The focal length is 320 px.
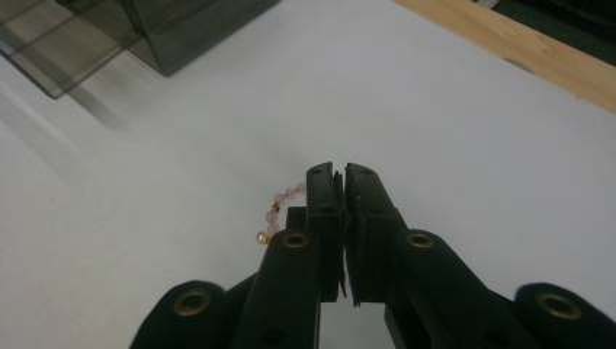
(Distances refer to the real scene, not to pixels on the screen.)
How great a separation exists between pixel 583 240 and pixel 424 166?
104mm

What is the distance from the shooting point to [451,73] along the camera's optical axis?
25.7 centimetres

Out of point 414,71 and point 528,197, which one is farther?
point 414,71

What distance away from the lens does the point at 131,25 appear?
19.8 centimetres

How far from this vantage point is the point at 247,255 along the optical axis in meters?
0.18

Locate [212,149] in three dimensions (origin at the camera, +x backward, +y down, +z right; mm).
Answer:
(-208, -17, -62)

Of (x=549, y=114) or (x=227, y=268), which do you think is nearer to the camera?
(x=227, y=268)

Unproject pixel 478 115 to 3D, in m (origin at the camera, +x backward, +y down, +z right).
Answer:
(-0.237, -0.044, 0.129)

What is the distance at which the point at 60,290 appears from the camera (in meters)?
0.16

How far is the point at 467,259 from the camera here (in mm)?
183

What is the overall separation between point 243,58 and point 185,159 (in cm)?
9.8

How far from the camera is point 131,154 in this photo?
202 mm

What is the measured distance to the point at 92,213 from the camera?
182 millimetres

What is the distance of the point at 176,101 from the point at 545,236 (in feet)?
0.85

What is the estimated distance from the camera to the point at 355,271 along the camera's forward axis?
3.21 inches

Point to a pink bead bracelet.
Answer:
(272, 218)

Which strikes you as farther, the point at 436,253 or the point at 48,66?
the point at 48,66

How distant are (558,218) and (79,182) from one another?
11.80 inches
